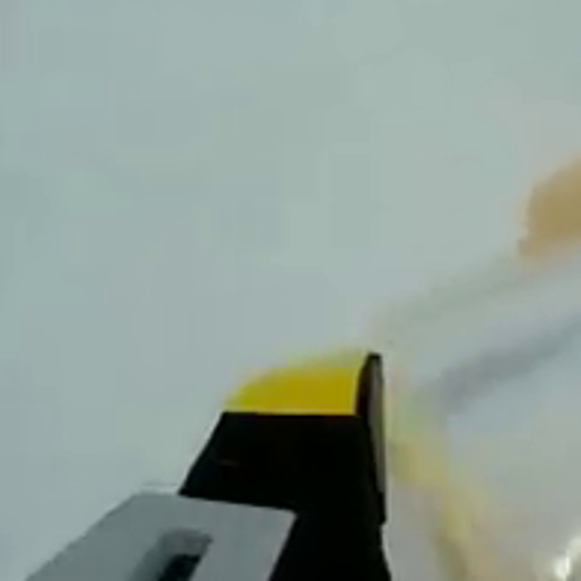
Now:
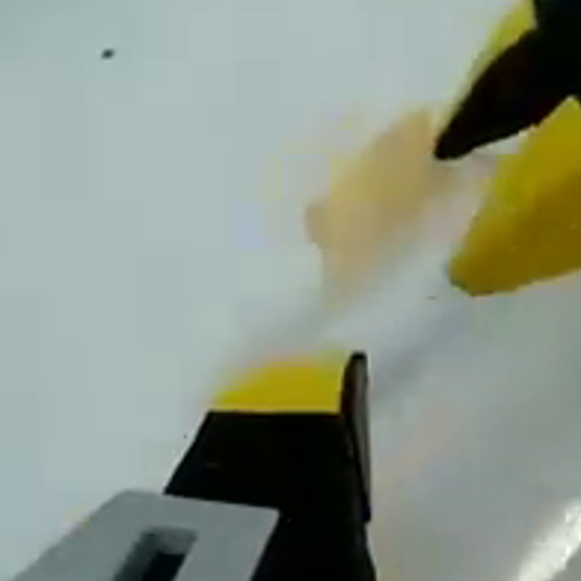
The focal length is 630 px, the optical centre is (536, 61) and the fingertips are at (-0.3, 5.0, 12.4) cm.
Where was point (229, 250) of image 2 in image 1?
[374, 220]
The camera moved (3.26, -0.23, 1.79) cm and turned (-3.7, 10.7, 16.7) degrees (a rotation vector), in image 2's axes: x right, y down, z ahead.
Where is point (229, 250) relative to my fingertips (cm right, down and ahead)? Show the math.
Match in image 1: (374, 220)
Lens distortion: too large to triangulate
Depth by eye ≈ 25.5 cm
Right of the camera ≈ -14.1 cm
Down from the camera ≈ 8.7 cm
Offset = (right, down, depth) − fingertips = (-14.1, 8.7, 25.5) − (-0.3, 5.0, 12.4) = (-13.8, 3.7, 13.1) cm
Is that point where the fingertips would close? no
